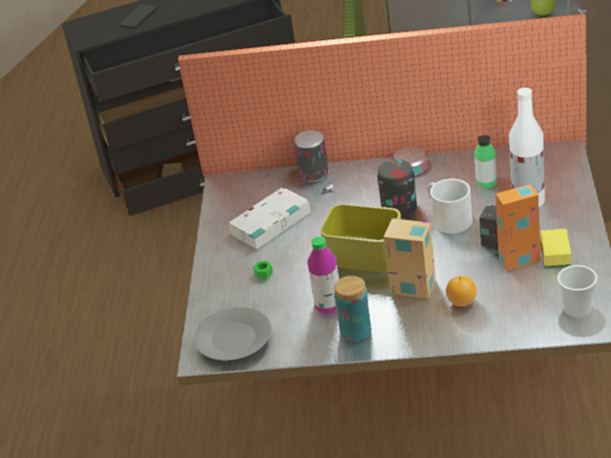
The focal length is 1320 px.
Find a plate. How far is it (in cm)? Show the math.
Pixel: (232, 333)
Edges: (195, 333), (269, 333)
Size in pixels = 269 - 195 = 74 px
Actual size ~ 16.5 cm
Depth = focal length * actual size / size in pixels = 1320 * 16.5 / 74 = 294.3 cm
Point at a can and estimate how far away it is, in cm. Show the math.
Pixel: (311, 156)
Edges: (307, 130), (315, 180)
Size in pixels = sqrt((315 - 307)**2 + (180 - 130)**2) = 51 px
Actual size ~ 12.5 cm
Depth = focal length * actual size / size in pixels = 1320 * 12.5 / 51 = 323.5 cm
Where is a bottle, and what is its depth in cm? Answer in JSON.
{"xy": [485, 162], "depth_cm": 313.5}
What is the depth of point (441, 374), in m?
3.75
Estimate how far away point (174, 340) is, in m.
4.01
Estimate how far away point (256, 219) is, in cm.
313.6
